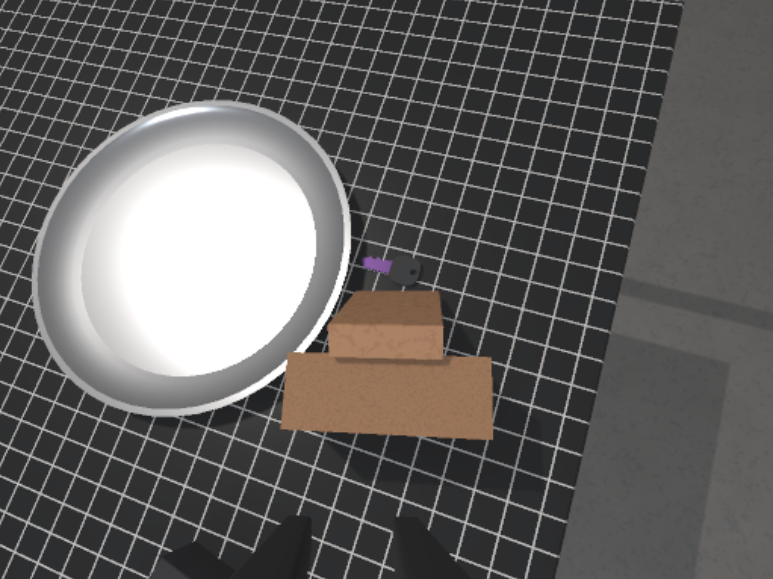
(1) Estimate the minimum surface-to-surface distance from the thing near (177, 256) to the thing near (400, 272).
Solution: Approximately 0.012 m.
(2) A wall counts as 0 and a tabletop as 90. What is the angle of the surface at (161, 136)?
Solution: Approximately 63°.
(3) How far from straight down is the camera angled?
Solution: Approximately 19°.
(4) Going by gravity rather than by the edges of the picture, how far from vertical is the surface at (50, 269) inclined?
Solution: Approximately 55°.
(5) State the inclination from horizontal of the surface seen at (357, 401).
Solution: Approximately 0°.
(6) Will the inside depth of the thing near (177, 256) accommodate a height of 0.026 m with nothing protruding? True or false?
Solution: False.
